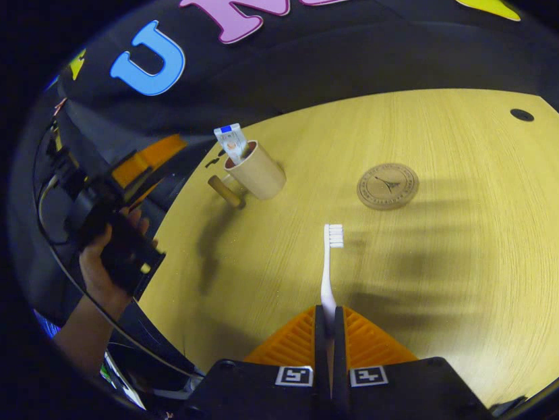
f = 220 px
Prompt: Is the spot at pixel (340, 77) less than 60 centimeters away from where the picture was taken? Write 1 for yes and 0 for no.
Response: 1

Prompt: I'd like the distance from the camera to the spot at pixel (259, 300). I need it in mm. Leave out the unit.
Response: 301

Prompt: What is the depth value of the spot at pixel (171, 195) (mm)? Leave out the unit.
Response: 1073

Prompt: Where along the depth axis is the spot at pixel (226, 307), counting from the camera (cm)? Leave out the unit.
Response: 33

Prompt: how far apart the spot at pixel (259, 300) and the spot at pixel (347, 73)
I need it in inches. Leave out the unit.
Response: 22

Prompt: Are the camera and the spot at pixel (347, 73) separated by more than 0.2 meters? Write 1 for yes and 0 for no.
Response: 1

